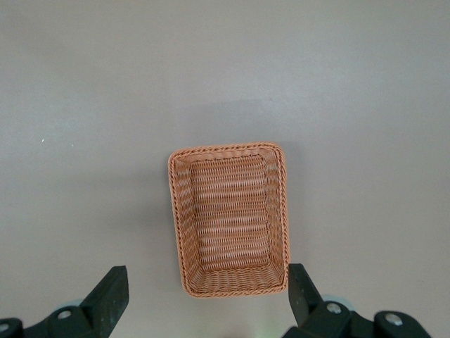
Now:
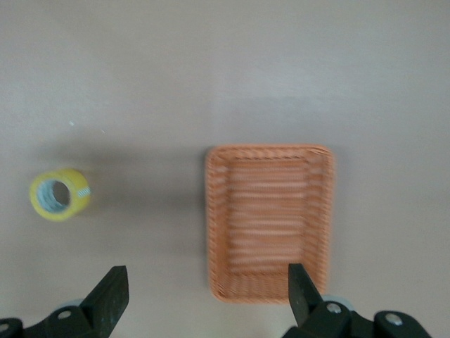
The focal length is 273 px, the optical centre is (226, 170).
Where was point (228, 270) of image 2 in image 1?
[201, 267]
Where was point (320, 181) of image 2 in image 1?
[276, 176]
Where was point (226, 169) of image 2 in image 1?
[188, 171]
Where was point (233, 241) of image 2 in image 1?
[203, 239]
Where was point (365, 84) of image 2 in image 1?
[309, 83]
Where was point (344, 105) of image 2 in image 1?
[293, 104]
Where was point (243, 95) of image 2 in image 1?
[199, 102]
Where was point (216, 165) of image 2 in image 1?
[178, 169]
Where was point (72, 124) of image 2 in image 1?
[43, 141]
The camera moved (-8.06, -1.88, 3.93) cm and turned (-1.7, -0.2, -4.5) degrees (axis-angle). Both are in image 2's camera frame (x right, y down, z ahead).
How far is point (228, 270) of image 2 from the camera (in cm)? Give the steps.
In image 1: (201, 267)
Lens distortion: small
Without the rotation = (201, 267) rotated by (1.7, 0.2, 4.5) degrees = (195, 256)
Disparity in x = 195 − 228 = -33 px
Pixels from centre = 195 − 226 = -31 px
Depth = (focal length × move right − pixels from centre × move ahead) / disparity = (273 × (-8.06) − (-31) × 3.93) / (-33) = (-2200.38 − (-121.83)) / (-33) = -2078.55 / (-33) = 63.0 cm
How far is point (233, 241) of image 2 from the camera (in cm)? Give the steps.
In image 1: (203, 239)
Lens distortion: small
Without the rotation = (203, 239) rotated by (1.7, 0.2, 4.5) degrees = (199, 228)
Disparity in x = 199 − 233 = -34 px
Pixels from centre = 199 − 226 = -27 px
Depth = (focal length × move right − pixels from centre × move ahead) / disparity = (273 × (-8.06) − (-27) × 3.93) / (-34) = (-2200.38 − (-106.11)) / (-34) = -2094.27 / (-34) = 61.6 cm
